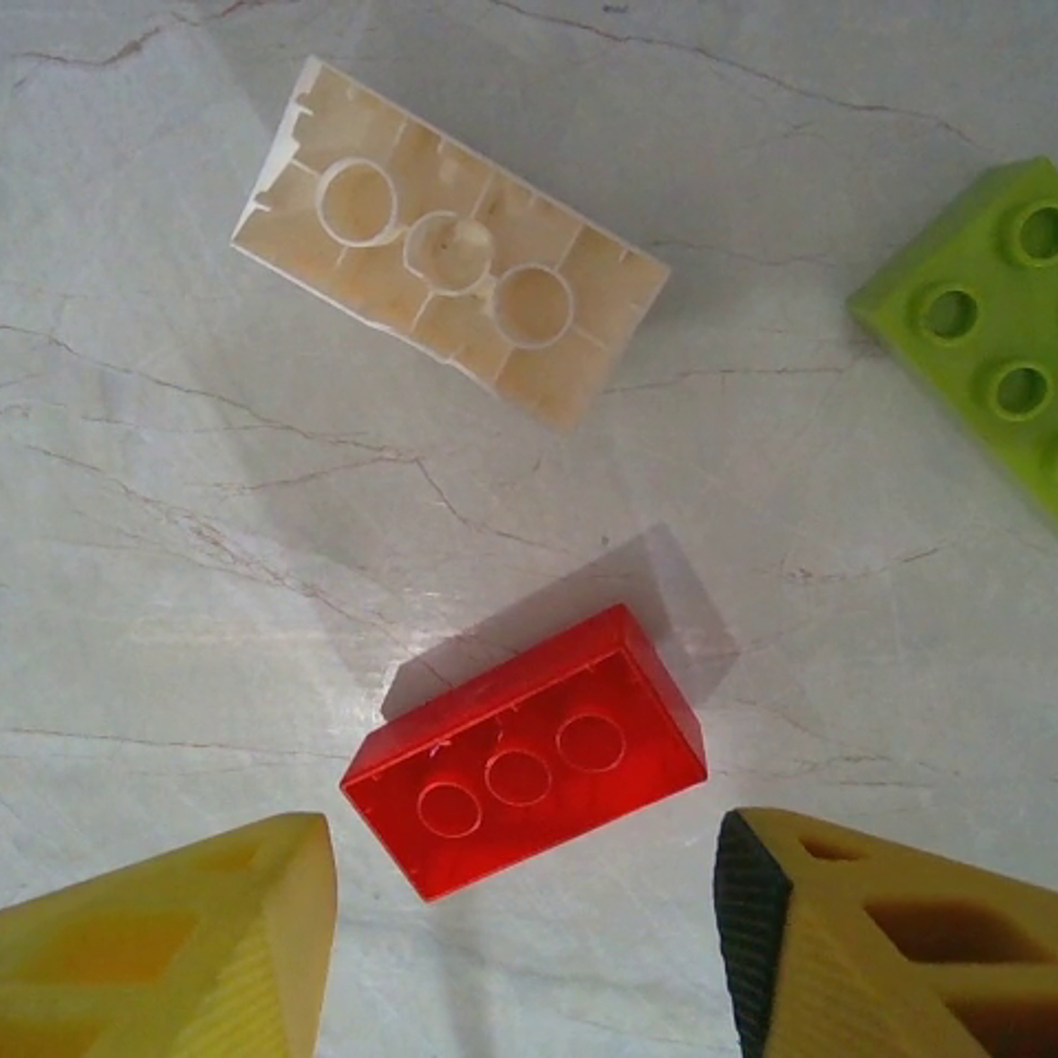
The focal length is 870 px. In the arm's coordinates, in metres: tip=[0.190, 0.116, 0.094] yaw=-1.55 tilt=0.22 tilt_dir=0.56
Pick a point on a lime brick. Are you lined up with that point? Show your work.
Lime brick: at (1052, 364)
Going straight down, the gripper lands at: (571, 591)
Gap right in the image ≈ 0.076 m
Gap up in the image ≈ 0.046 m
Image right, in the arm's axes = (cos(yaw), sin(yaw)) = (cos(-1.55), sin(-1.55)) = (0.021, -1.000)
Image up, in the arm's axes = (-sin(yaw), cos(yaw)) = (1.000, 0.021)
Move = gap right × image right + gap up × image up = 0.076 × (0.021, -1.000) + 0.046 × (1.000, 0.021) = (0.048, -0.075) m
Target = tip + move = (0.190, 0.116) + (0.048, -0.075) = (0.238, 0.041) m
Distance to move = √(0.048² + (-0.075)²) = 0.089 m
Lined up (within 0.02 m)? 0.089 ≥ 0.02, so no
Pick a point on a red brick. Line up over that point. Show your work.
Red brick: at (523, 754)
Going straight down, the gripper lands at: (571, 591)
Gap right in the image ≈ -0.008 m
Gap up in the image ≈ -0.026 m
Image right, in the arm's axes = (cos(yaw), sin(yaw)) = (cos(-1.55), sin(-1.55)) = (0.021, -1.000)
Image up, in the arm's axes = (-sin(yaw), cos(yaw)) = (1.000, 0.021)
Move = gap right × image right + gap up × image up = -0.008 × (0.021, -1.000) + (-0.026) × (1.000, 0.021) = (-0.026, 0.007) m
Target = tip + move = (0.190, 0.116) + (-0.026, 0.007) = (0.164, 0.123) m
Distance to move = √((-0.026)² + 0.007²) = 0.027 m
Lined up before the move (within 0.02 m)? 0.027 ≥ 0.02, so no
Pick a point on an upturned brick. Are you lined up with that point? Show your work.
Upturned brick: at (450, 239)
Going straight down, the gripper lands at: (571, 591)
Gap right in the image ≈ -0.018 m
Gap up in the image ≈ 0.066 m
Image right, in the arm's axes = (cos(yaw), sin(yaw)) = (cos(-1.55), sin(-1.55)) = (0.021, -1.000)
Image up, in the arm's axes = (-sin(yaw), cos(yaw)) = (1.000, 0.021)
Move = gap right × image right + gap up × image up = -0.018 × (0.021, -1.000) + 0.066 × (1.000, 0.021) = (0.066, 0.019) m
Target = tip + move = (0.190, 0.116) + (0.066, 0.019) = (0.256, 0.135) m
Distance to move = √(0.066² + 0.019²) = 0.069 m
Lined up (within 0.02 m)? 0.069 ≥ 0.02, so no
